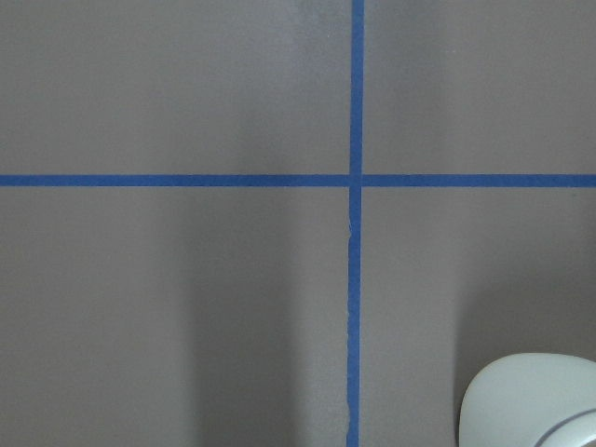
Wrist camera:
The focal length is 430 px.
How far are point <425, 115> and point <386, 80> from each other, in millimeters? 43mm.
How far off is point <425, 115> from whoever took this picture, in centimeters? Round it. 35cm.
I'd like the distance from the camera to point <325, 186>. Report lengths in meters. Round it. 0.36m.
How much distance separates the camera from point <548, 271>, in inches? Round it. 13in.
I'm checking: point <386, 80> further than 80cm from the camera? Nope.
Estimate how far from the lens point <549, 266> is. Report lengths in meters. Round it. 0.34m.
